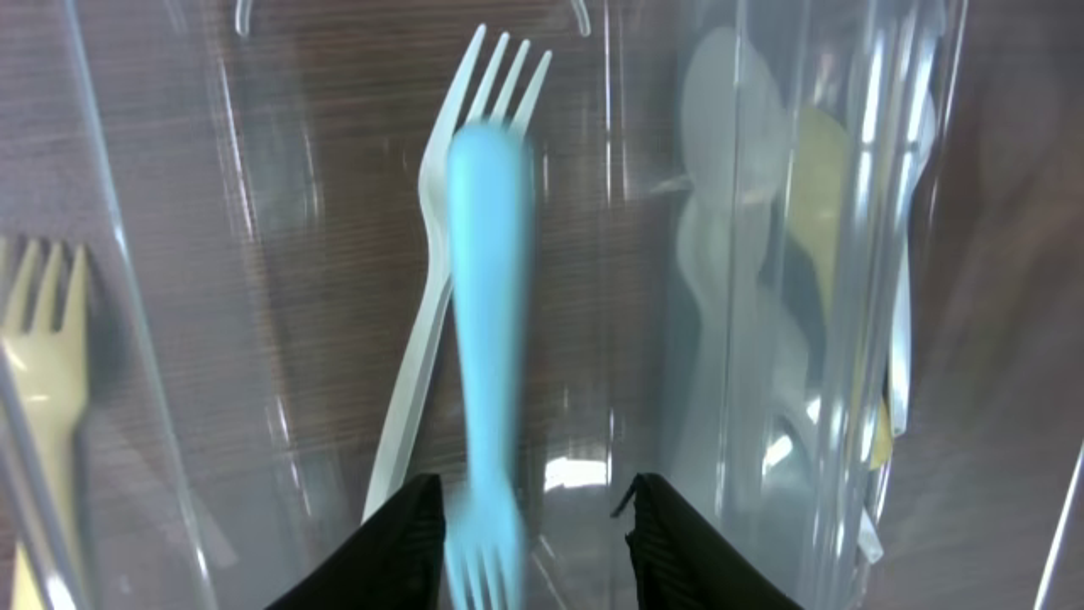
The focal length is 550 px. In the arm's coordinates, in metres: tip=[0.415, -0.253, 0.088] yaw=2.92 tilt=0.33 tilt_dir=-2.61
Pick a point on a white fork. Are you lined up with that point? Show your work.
White fork: pixel (415, 370)
Spot straight below the gripper: (471, 342)
Gap right in the picture: about -0.018 m
Gap up in the picture: about -0.009 m
Picture right, in the arm's axes = (cos(yaw), sin(yaw)) = (cos(2.92), sin(2.92)) = (-0.976, 0.220)
Picture up, in the arm's axes = (-sin(yaw), cos(yaw)) = (-0.220, -0.976)
Move = gap right * picture right + gap up * picture up = -0.018 * (-0.976, 0.220) + (-0.009) * (-0.220, -0.976) = (0.020, 0.005) m
New position = tip + move = (0.415, -0.253) + (0.020, 0.005) = (0.435, -0.248) m
Length of the move = sqrt(0.020^2 + 0.005^2) = 0.021 m
Lined up (within 0.02 m)? 0.021 >= 0.02, so no
